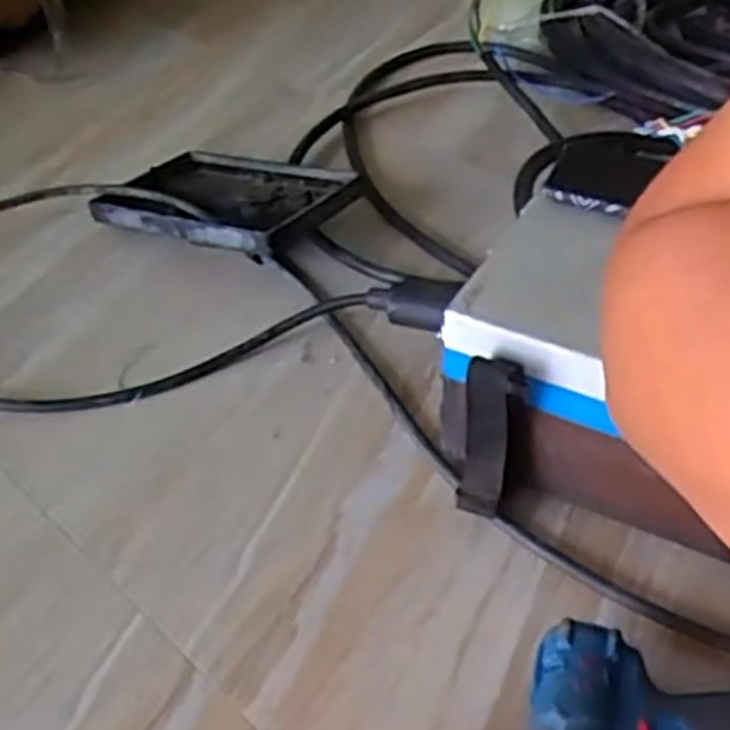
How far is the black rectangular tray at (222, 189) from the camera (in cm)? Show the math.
Endpoints: (90, 209), (360, 189)
Actual span: about 28.0 cm
Span in the image = sqrt((360 - 90)^2 + (209 - 189)^2) = 271 px
Focal length: about 920 px
Distance from the camera = focal length * actual span / span in the image = 920 * 28.0 / 271 = 95.1 cm
